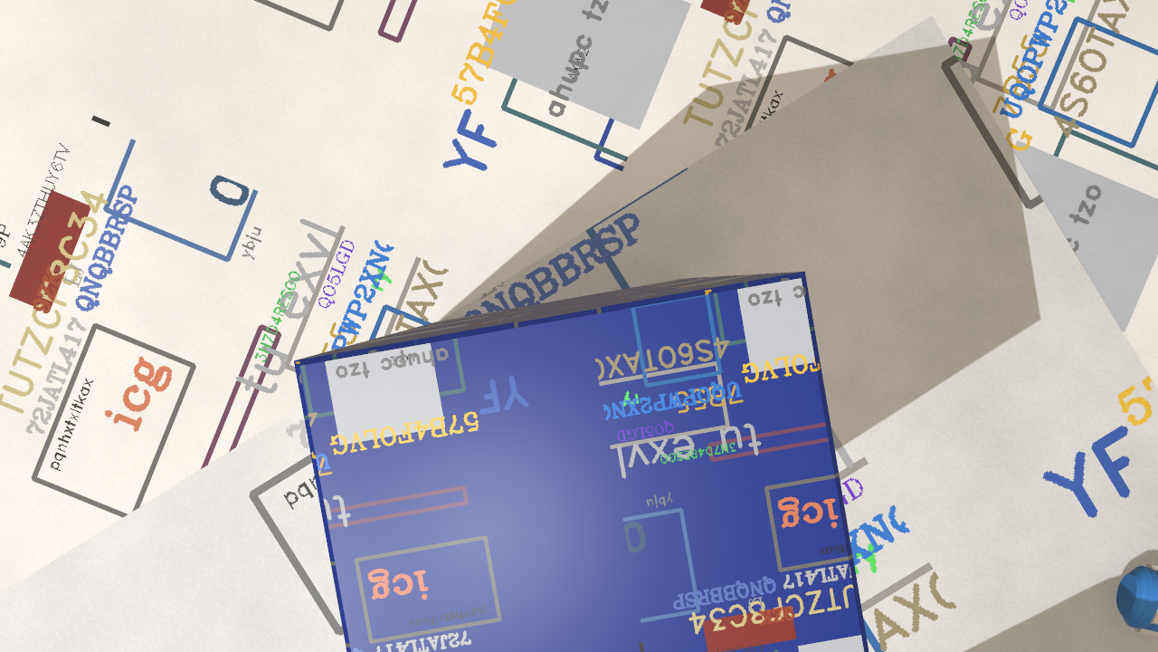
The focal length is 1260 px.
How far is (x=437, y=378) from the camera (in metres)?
0.174

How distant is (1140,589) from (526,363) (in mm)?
249

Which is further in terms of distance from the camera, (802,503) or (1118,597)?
(1118,597)

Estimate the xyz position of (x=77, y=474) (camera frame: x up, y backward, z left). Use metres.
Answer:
(-0.042, -0.362, 0.144)

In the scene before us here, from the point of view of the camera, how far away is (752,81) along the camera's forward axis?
35.9 centimetres

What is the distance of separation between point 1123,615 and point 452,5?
0.256 meters

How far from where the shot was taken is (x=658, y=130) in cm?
36.0

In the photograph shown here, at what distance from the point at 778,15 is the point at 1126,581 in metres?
0.188

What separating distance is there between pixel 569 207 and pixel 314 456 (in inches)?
7.73

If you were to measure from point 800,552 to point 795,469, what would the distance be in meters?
0.012

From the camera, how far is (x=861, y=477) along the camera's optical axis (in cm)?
36.3

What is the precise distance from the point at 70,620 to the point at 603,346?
0.837 ft

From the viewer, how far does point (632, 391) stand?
174 millimetres

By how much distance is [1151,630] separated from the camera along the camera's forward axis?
352 mm

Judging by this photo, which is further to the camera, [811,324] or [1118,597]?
[1118,597]

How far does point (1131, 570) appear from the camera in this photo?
1.176ft

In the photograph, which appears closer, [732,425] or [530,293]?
[732,425]

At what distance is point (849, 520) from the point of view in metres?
0.363

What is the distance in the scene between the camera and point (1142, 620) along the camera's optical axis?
13.73 inches

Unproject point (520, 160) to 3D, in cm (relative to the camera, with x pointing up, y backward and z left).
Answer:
(4.7, -36.0, 1.7)

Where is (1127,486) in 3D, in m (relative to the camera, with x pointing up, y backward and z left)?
(-0.046, -0.364, -0.158)
